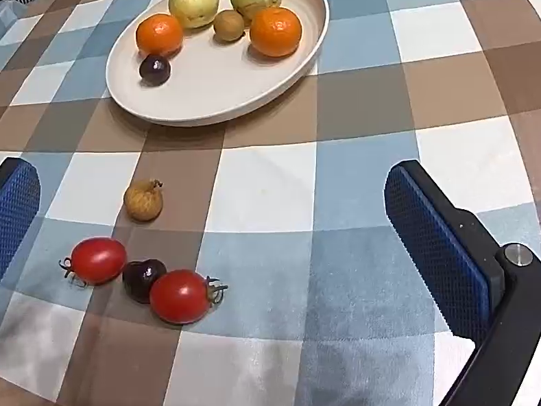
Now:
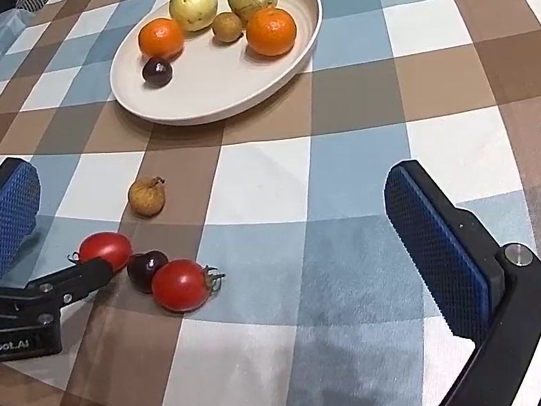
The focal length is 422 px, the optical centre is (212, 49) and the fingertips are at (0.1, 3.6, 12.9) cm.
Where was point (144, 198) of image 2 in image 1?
[141, 202]
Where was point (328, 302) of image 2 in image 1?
[336, 316]
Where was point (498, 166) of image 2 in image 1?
[509, 178]
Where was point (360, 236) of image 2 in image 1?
[370, 247]
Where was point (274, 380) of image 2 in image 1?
[279, 397]
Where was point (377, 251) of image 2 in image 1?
[388, 263]
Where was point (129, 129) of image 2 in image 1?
[125, 128]
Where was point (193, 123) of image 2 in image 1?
[192, 124]
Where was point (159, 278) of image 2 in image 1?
[157, 288]
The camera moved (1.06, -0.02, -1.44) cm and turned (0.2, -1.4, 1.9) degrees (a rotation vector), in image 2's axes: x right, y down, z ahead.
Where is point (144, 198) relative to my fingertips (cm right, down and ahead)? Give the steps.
In image 1: (141, 202)
Lens distortion: small
With the camera's turn undone = (141, 202) rotated by (-0.2, 1.4, -1.9) degrees = (157, 205)
Parallax in x = 157 - 144 = 13 px
Pixels from centre = 157 - 212 = -55 px
Depth = (focal length × move right - pixels from centre × move ahead) / parallax = (422 × 1.06 - (-55) × (-1.44)) / 13 = (447.32 - 79.2) / 13 = 368.12 / 13 = 28.3 cm
Right of the camera ≈ -4.8 cm
Down from the camera ≈ 10.6 cm
From the fingertips = (right, down, depth) - fingertips = (-4.8, 10.6, 28.3) - (0.1, 3.6, 12.9) = (-4.9, 7.0, 15.4) cm
Would the fingertips close on that exact spot? no
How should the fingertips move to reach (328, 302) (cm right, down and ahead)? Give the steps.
In image 1: (336, 316)
Lens distortion: too large to triangulate
Depth ≈ 19.5 cm
Right of the camera ≈ 6.3 cm
Down from the camera ≈ 13.9 cm
From the fingertips = (right, down, depth) - fingertips = (6.3, 13.9, 19.5) - (0.1, 3.6, 12.9) = (6.2, 10.3, 6.6) cm
Would the fingertips close on that exact spot? no
